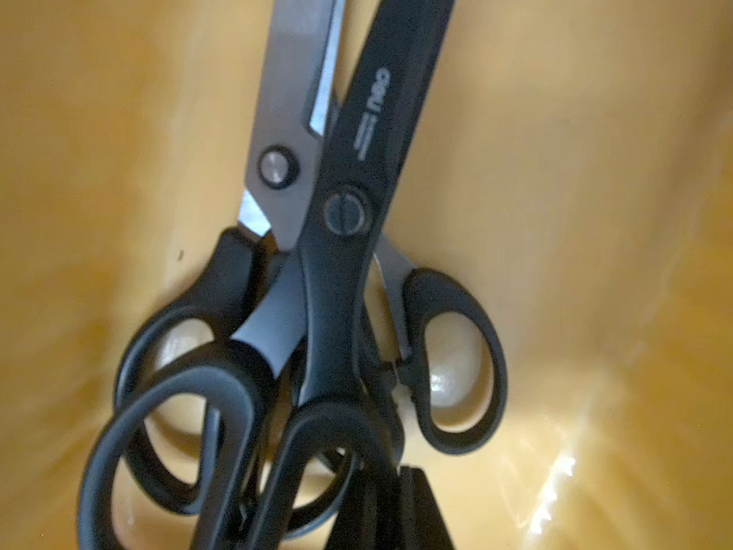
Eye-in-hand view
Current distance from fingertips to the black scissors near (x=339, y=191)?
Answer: 2.7 inches
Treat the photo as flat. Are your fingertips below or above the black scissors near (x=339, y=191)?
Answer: below
